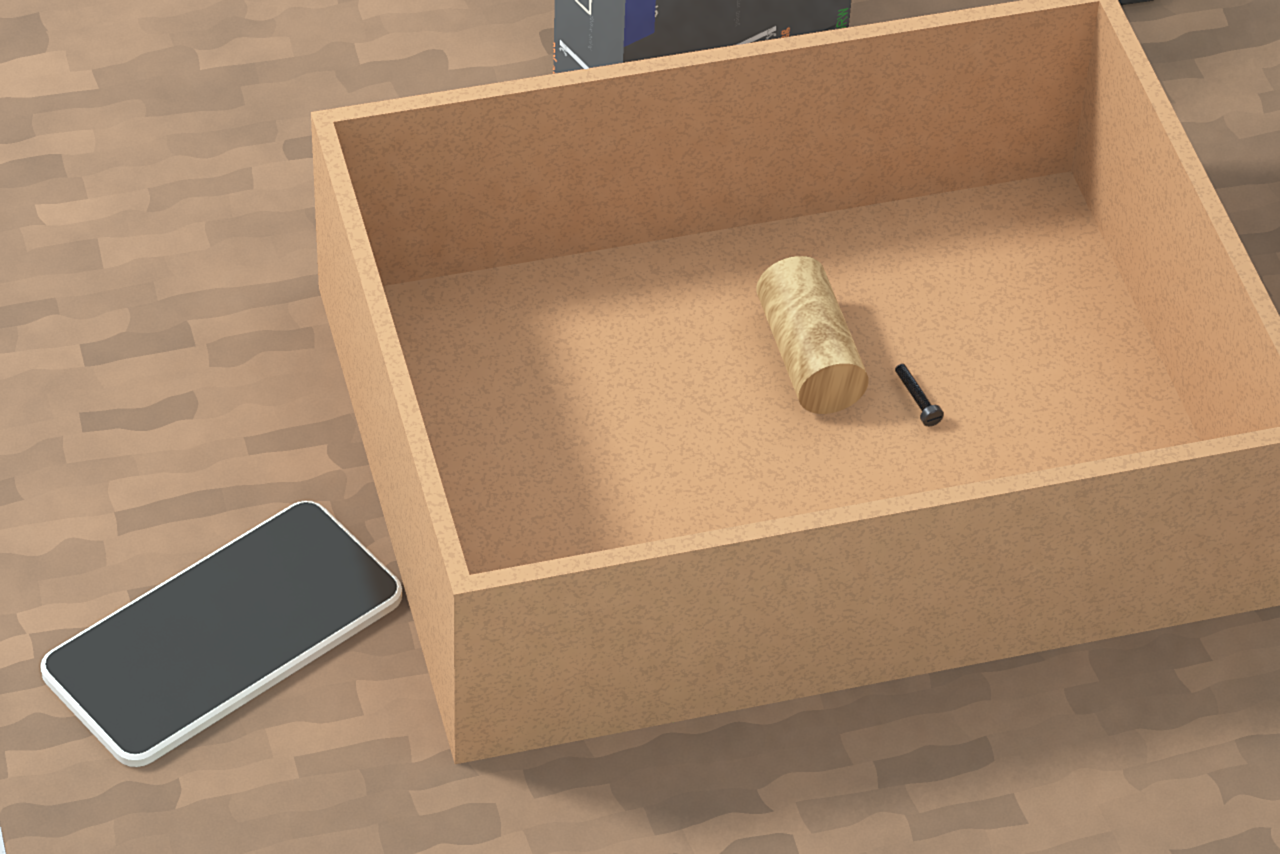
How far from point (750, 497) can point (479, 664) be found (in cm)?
20.8

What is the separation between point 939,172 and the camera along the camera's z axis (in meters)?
1.90

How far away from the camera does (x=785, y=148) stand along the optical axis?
1.86 m

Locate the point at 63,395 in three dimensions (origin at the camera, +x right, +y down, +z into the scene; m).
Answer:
(-0.277, -0.015, 1.804)

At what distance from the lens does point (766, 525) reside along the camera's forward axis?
160.7cm

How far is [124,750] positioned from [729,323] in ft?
1.26

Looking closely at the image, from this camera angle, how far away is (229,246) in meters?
1.87

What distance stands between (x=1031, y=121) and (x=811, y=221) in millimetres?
121

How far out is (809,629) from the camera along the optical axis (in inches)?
65.37

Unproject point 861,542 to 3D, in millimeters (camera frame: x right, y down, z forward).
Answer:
(96, 50, 1623)

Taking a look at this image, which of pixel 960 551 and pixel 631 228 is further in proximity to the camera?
pixel 631 228

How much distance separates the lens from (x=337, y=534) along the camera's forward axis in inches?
68.55

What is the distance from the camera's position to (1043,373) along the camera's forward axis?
1.83 meters

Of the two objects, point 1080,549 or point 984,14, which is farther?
point 984,14

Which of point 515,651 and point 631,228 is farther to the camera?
point 631,228

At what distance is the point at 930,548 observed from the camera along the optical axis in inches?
64.54

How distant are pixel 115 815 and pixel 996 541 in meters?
0.41
